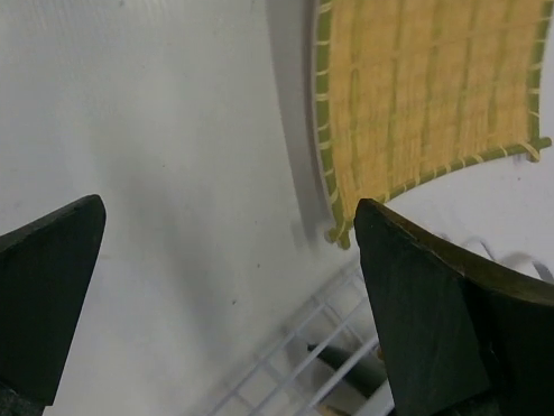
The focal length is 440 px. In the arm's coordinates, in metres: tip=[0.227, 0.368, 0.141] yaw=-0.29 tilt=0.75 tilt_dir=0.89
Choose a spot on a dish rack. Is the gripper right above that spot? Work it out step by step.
Dish rack: at (285, 384)
Spot straight below the gripper: (167, 145)
Offset right in the image: about 0.083 m
Offset up in the image: about -0.186 m
Image right, in the arm's axes = (cos(yaw), sin(yaw)) = (cos(-0.29), sin(-0.29)) = (0.958, -0.286)
Image up, in the arm's axes = (-sin(yaw), cos(yaw)) = (0.286, 0.958)
Move = offset right * image right + offset up * image up = 0.083 * (0.958, -0.286) + (-0.186) * (0.286, 0.958) = (0.026, -0.202) m
Goal = tip + move = (0.227, 0.368) + (0.026, -0.202) = (0.253, 0.166) m
Length of the move = sqrt(0.026^2 + (-0.202)^2) = 0.204 m
Lined up (within 0.02 m)? 0.204 >= 0.02, so no
